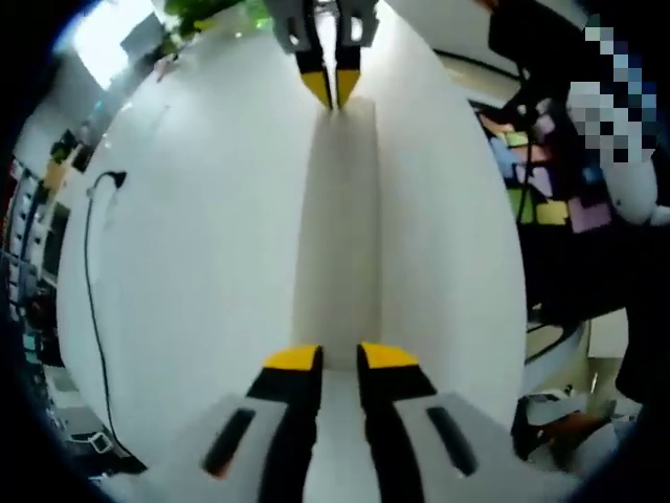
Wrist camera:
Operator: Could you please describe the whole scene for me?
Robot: A wide-angle view looks over a white table with a long, pale object lying between two grippers that have yellow tips. A dark cable runs along the left side, and some greenery is visible near the top. Around the table is a cluttered room, with a patch of multicoloured squares on the right.
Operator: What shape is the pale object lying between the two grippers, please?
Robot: Long, narrow and rectangular.
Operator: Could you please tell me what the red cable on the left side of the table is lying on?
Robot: The cable on the left is actually black, and it lies on the white tabletop.
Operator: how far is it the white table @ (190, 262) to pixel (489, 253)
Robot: 28.1 cm
